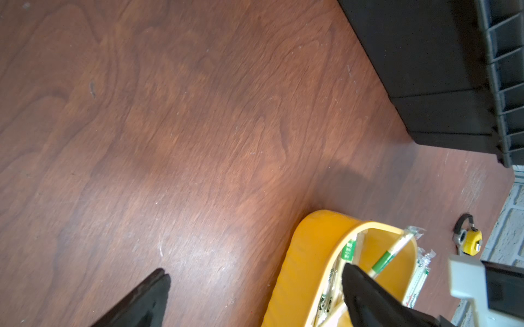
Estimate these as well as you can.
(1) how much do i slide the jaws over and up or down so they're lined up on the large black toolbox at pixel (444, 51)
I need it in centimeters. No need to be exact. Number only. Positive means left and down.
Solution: (-16, -10)
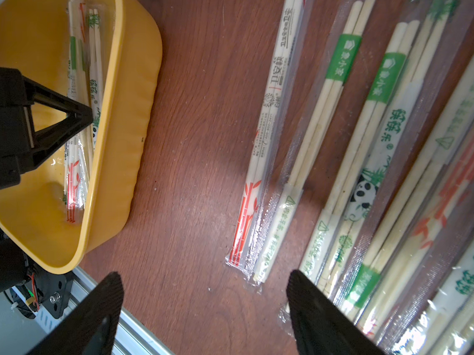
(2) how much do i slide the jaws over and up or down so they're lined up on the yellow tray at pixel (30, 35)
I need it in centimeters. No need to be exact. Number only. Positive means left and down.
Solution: (+20, -11)
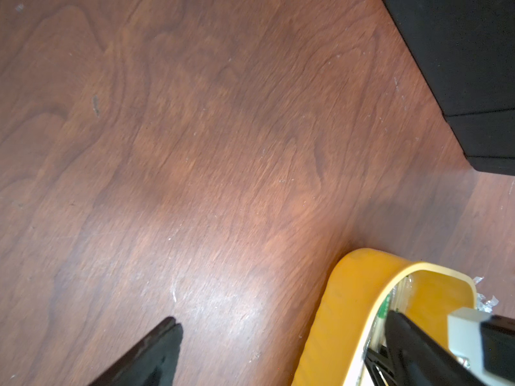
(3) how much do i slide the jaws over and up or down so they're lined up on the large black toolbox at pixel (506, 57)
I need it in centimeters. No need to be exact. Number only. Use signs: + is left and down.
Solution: (-16, -10)
